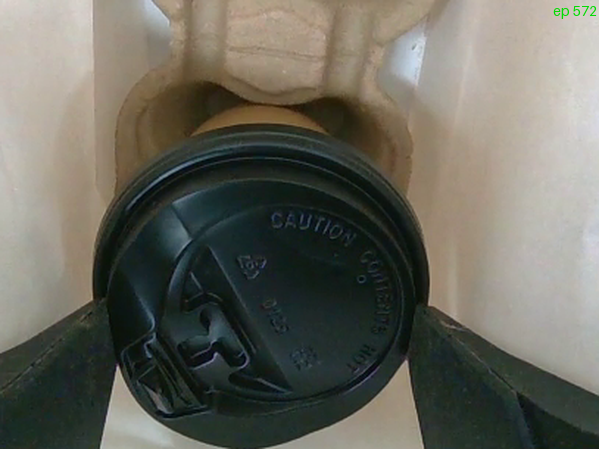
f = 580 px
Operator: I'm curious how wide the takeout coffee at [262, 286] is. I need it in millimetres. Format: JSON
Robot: {"result_mm": 75}
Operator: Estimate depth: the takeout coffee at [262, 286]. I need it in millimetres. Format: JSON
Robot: {"result_mm": 134}
